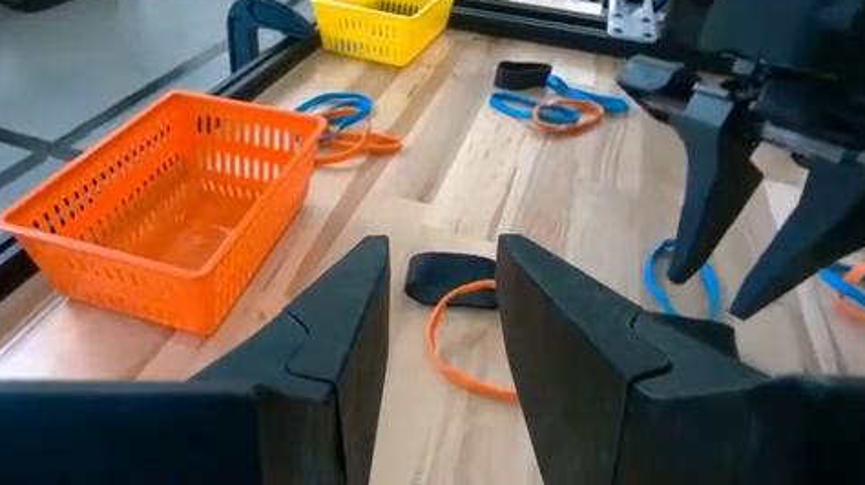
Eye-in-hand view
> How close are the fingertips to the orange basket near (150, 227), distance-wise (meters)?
0.297
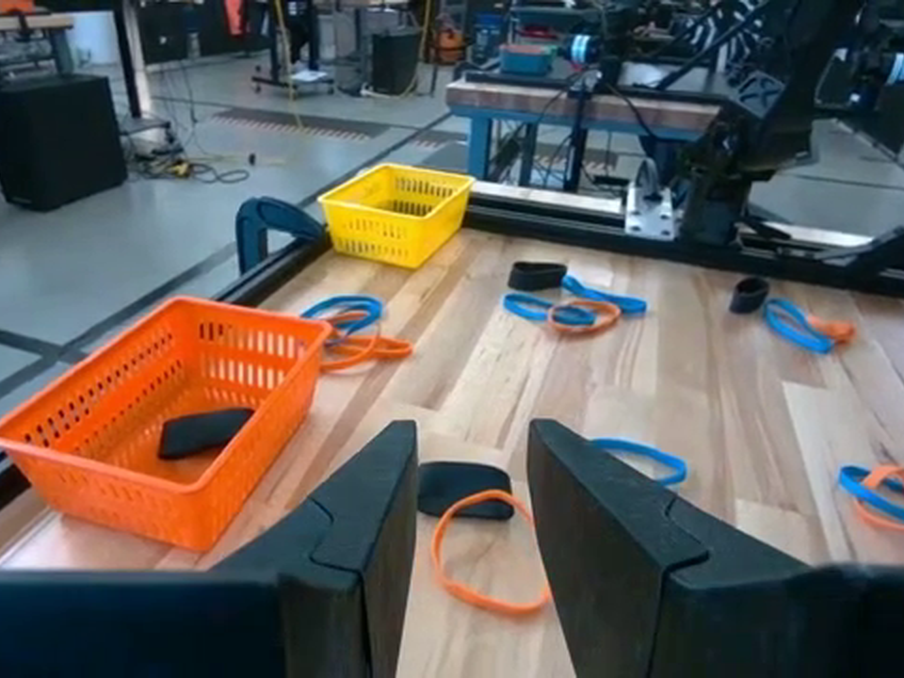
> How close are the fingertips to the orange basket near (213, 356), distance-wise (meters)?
0.327
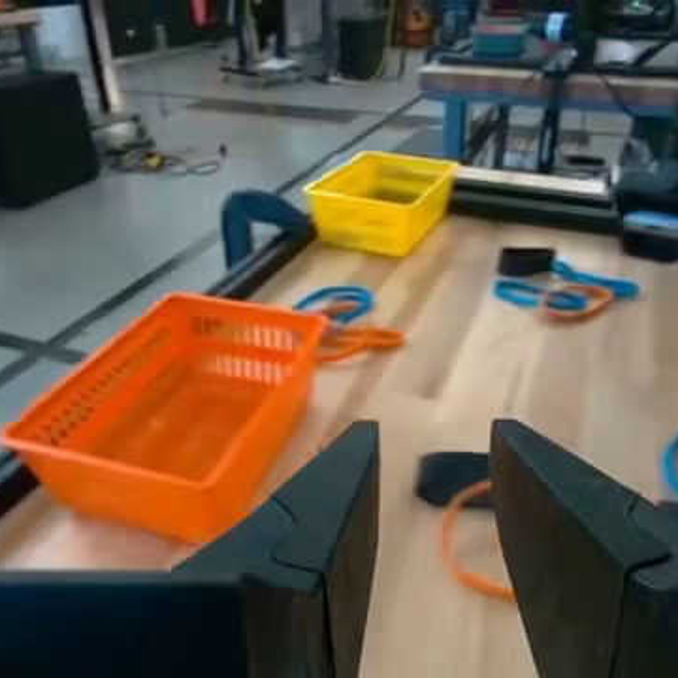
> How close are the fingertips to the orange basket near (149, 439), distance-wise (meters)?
0.294
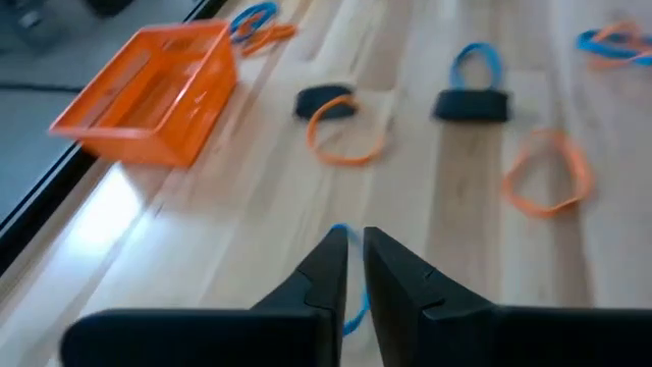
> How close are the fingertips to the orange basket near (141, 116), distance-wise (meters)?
0.319
